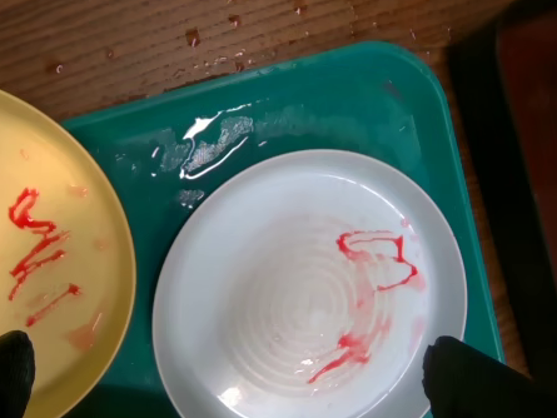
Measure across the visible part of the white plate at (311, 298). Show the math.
Physical size ~ 18.3 cm
Edge pixels: (157, 292), (466, 292)
Apparent size = 466 - 157 = 309 px
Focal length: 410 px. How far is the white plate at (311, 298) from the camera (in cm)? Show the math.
Depth = focal length * physical size / apparent size = 410 * 18.3 / 309 = 24.3 cm
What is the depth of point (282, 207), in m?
0.235
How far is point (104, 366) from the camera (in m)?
0.209
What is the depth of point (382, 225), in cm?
24.7
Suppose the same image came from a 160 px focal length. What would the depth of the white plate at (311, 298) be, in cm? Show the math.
Depth = focal length * physical size / apparent size = 160 * 18.3 / 309 = 9.5 cm
